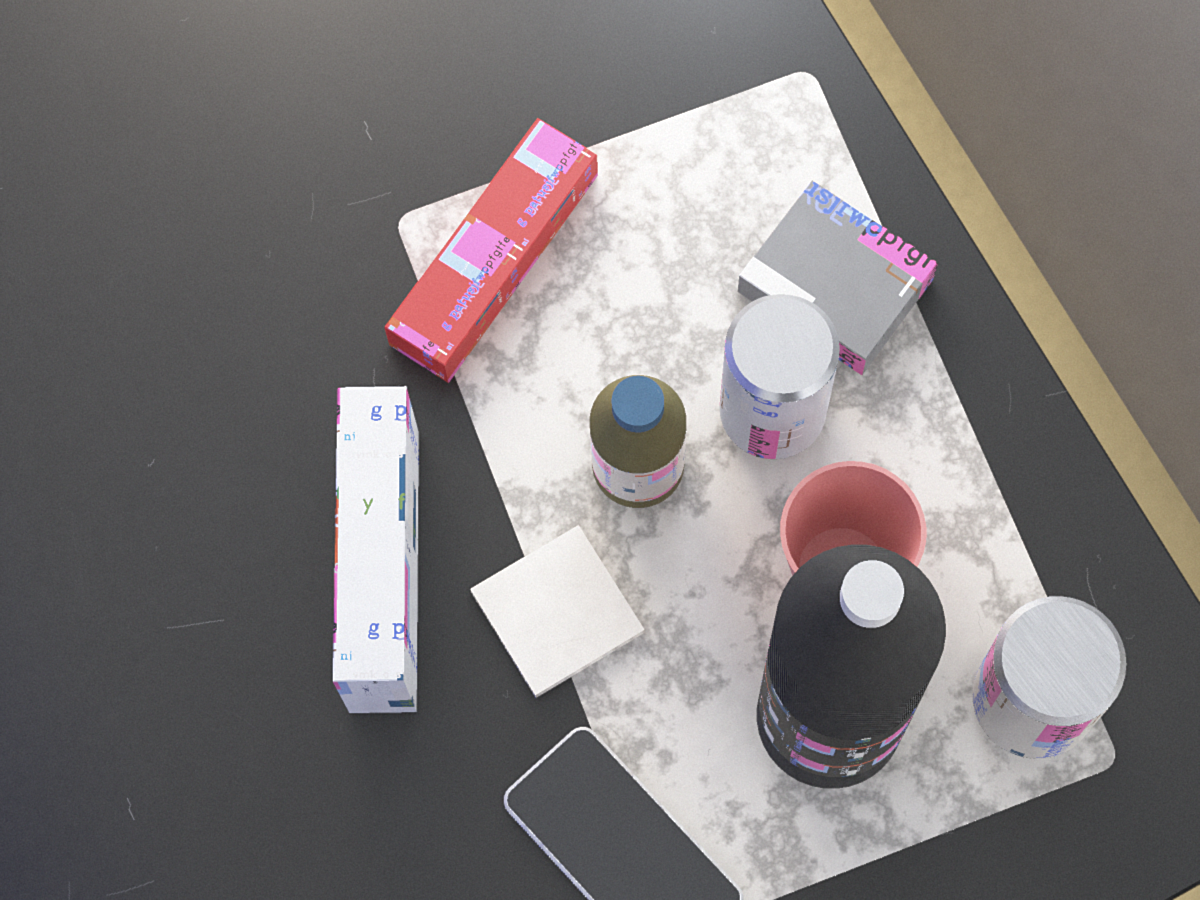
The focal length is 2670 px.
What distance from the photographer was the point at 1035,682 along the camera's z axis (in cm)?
148.7

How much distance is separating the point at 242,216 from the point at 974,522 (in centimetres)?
49.9

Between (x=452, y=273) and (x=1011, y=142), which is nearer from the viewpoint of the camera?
(x=452, y=273)

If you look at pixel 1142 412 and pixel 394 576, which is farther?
pixel 1142 412

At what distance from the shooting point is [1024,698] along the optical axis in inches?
58.46

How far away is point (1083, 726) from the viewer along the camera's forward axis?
1.50 m

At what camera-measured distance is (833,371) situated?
5.032 ft

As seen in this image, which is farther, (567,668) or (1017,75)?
(1017,75)

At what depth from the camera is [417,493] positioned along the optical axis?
5.360 ft

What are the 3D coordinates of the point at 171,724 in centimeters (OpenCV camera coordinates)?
(-25.7, 16.5, 160.0)

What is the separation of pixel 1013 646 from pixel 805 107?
1.334 feet

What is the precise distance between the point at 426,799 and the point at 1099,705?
0.40m

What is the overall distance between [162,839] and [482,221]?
0.42m

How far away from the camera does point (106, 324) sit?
5.497 feet

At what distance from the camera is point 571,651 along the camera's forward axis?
1600 mm

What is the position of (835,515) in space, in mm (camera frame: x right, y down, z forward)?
(142, 39, 1606)

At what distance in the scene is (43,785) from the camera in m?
1.59
